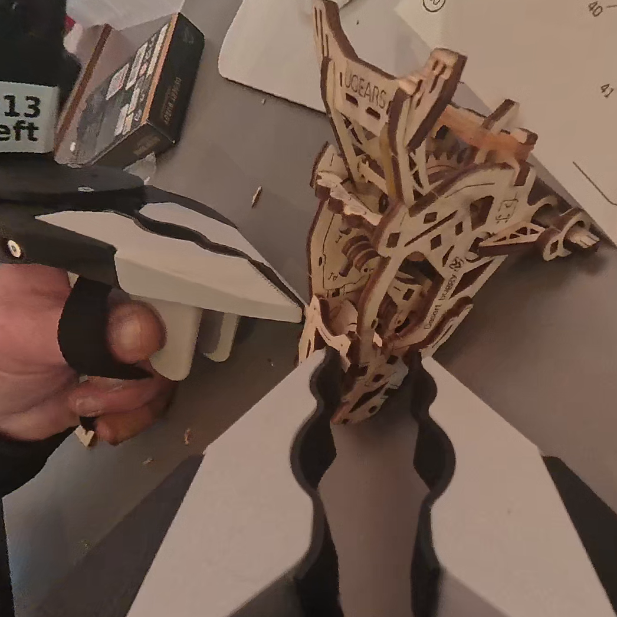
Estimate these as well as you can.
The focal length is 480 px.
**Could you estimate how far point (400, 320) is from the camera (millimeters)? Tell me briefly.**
About 130 millimeters.

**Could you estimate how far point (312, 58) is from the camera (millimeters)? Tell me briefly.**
About 285 millimeters.

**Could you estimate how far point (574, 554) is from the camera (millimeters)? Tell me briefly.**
About 62 millimeters.

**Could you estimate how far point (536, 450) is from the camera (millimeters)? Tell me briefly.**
About 85 millimeters.

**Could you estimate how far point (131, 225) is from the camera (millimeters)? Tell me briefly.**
About 204 millimeters.

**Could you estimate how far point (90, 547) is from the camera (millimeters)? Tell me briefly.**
About 287 millimeters.

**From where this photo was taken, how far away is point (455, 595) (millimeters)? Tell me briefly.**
Estimated at 59 millimeters.

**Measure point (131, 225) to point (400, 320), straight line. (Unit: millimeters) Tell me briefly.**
122 millimeters or so.

